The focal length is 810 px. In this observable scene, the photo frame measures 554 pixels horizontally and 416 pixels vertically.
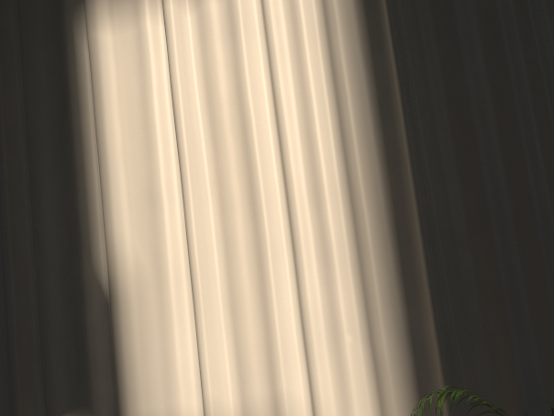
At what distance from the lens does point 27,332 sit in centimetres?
522

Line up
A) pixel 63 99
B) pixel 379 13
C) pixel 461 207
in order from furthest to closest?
pixel 63 99, pixel 379 13, pixel 461 207

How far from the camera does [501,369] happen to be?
4.10 meters

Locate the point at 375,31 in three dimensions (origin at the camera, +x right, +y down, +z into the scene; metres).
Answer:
(0.56, -1.00, 4.76)

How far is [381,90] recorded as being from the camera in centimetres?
468

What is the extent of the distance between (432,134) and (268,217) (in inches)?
40.8

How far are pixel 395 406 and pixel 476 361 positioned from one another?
482 mm

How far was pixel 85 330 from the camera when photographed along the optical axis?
500 centimetres

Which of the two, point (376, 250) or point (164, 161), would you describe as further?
point (164, 161)

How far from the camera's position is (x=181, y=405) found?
4678 millimetres

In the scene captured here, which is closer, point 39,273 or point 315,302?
point 315,302

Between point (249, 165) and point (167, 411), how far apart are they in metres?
1.55

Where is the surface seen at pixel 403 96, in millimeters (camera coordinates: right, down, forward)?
(687, -598, 4503)

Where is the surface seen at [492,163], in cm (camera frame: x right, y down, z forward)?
(113, -23, 432)

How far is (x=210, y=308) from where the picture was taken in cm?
473

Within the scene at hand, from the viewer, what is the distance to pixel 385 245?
176 inches

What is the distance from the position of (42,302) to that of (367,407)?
7.28ft

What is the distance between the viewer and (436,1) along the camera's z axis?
4.66 metres

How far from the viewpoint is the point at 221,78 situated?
5.04m

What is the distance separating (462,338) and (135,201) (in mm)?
2200

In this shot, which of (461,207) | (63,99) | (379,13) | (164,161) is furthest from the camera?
(63,99)

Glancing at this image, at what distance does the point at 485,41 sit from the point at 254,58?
4.48 ft

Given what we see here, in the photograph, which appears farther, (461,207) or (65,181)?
(65,181)
